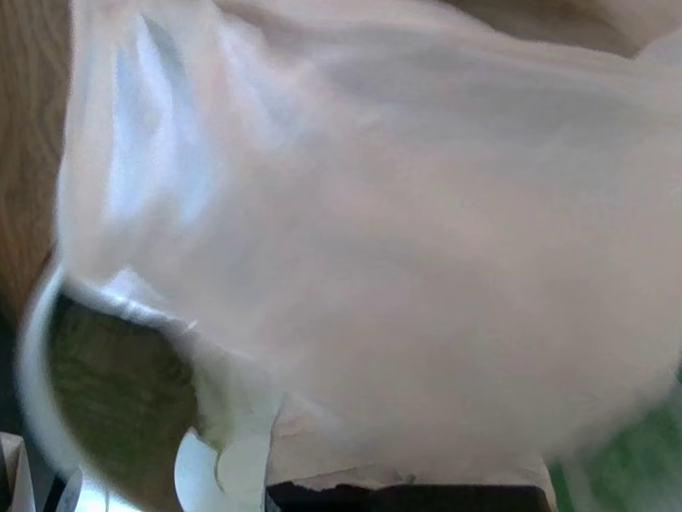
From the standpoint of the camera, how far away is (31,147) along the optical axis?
1.350 feet

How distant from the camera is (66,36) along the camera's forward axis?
0.359 metres

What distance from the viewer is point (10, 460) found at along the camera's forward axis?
1.744 ft

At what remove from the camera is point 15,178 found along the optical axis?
42.7cm

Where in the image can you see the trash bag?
(392, 215)

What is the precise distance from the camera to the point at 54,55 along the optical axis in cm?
36.6

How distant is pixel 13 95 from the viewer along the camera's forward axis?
383mm

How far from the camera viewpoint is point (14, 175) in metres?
0.425

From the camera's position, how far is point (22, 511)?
21.64 inches
